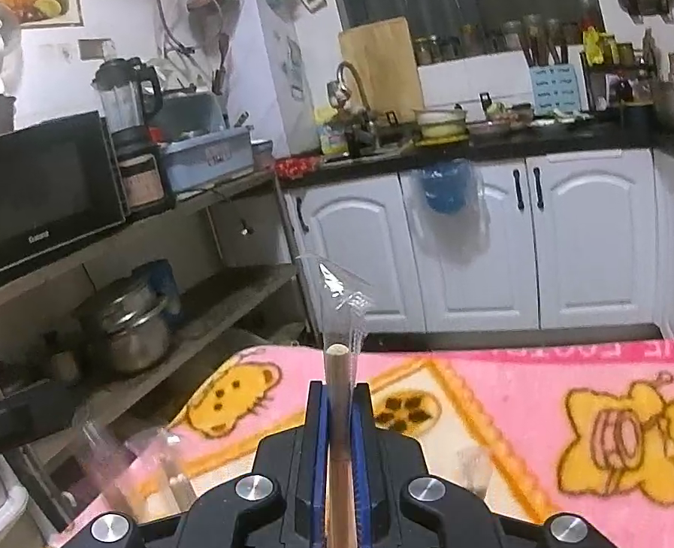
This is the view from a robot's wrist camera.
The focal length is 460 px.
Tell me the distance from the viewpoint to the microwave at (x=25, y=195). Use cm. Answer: ~75cm
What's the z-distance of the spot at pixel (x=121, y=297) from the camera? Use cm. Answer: ~104cm
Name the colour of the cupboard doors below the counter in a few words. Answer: White
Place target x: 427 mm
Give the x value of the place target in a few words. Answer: 427 mm
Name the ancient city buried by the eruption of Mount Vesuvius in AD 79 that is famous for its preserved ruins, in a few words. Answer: Pompeii
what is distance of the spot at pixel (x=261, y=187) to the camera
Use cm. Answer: ~162cm
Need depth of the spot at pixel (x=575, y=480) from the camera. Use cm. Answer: ~34cm
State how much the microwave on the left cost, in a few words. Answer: Can't tell from the photo
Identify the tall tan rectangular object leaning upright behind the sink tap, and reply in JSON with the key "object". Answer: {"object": "cutting board"}
